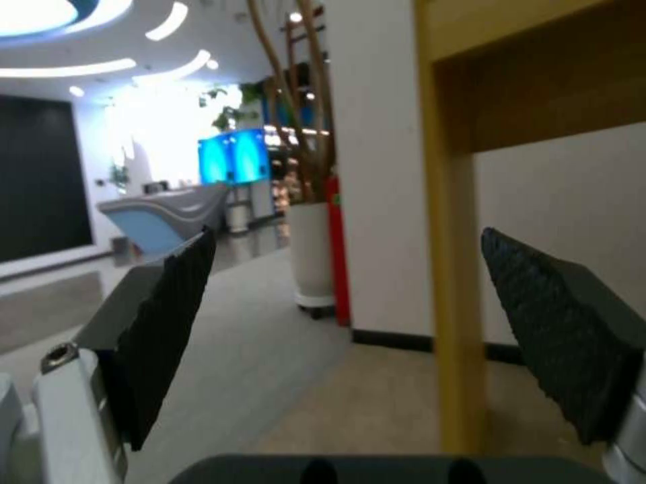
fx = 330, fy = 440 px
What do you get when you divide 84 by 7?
Dividing 84 by 7 gives 12.
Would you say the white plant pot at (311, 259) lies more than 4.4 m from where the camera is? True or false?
false
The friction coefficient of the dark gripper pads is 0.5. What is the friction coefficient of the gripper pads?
It is 0.5.
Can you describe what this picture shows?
A gripper's two dark jaws frame a bright indoor lobby with a curved reception desk, blue screens, a tall potted plant and a yellowish wooden frame on the right.
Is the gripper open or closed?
The gripper is open.
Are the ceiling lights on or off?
They are on.
